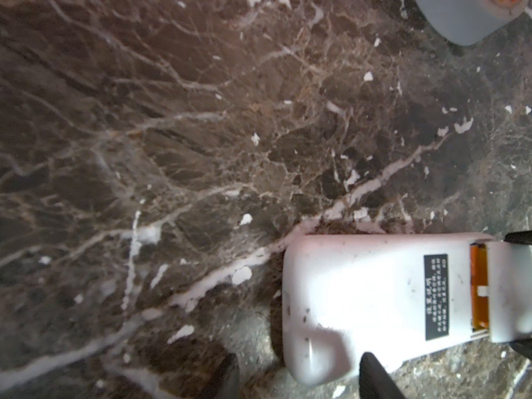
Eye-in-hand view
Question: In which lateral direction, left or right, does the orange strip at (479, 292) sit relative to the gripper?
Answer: Right.

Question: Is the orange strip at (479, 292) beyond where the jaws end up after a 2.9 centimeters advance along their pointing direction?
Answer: Yes.

